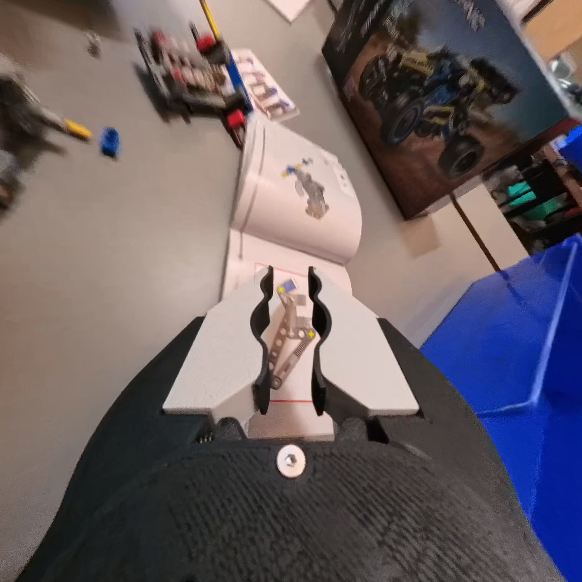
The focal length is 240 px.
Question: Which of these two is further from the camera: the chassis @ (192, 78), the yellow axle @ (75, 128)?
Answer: the chassis

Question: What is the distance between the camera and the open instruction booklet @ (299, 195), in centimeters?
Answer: 19.0 centimeters

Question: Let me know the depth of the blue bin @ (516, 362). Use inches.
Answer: 5.1 inches

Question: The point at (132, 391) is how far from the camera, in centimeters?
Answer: 6.7 centimeters

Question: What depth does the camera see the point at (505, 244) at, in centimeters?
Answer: 43.5 centimeters

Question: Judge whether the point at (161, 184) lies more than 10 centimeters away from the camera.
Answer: yes

